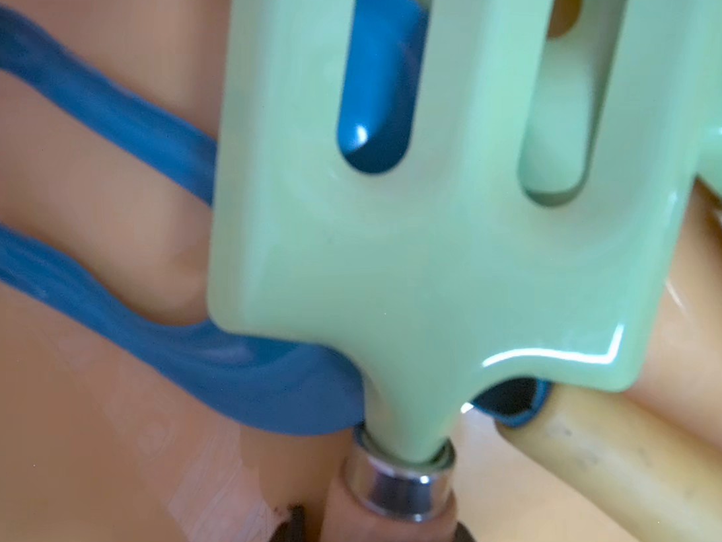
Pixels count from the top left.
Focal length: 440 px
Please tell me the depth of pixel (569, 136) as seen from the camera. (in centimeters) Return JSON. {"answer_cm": 6.1}
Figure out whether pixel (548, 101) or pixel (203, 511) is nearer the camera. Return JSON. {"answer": "pixel (548, 101)"}
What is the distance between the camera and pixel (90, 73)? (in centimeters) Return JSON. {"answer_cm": 7.1}
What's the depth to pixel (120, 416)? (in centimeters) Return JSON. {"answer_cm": 8.8}
